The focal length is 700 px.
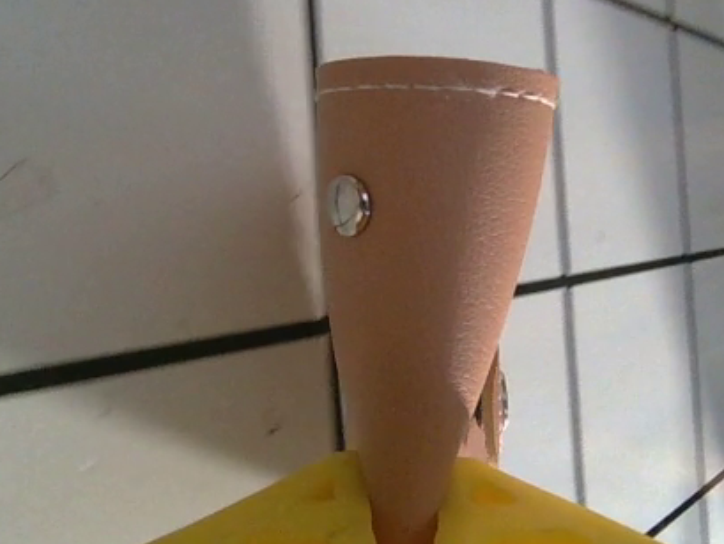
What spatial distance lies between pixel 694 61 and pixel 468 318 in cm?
28.5

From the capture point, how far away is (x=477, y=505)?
0.252 feet

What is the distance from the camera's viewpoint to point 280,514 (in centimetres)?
7.6

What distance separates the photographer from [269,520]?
7.5 centimetres

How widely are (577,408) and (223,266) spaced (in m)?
0.141

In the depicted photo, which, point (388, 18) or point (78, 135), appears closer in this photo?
point (78, 135)

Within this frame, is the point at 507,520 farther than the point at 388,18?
No

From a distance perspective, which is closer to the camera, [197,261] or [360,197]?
[360,197]

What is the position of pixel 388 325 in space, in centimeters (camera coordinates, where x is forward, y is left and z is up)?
(7.5, -0.3, -0.6)

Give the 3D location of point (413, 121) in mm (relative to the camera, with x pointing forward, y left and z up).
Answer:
(71, -5, 15)

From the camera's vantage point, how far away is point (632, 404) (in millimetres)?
256

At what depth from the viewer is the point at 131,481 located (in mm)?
124

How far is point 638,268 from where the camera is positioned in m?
0.261

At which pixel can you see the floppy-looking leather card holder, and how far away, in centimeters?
[429,256], 7.3 centimeters

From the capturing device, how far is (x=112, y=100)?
0.400 ft

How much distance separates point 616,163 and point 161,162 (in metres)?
0.179

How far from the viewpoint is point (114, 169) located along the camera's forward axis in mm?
122

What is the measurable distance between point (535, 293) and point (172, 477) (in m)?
0.124
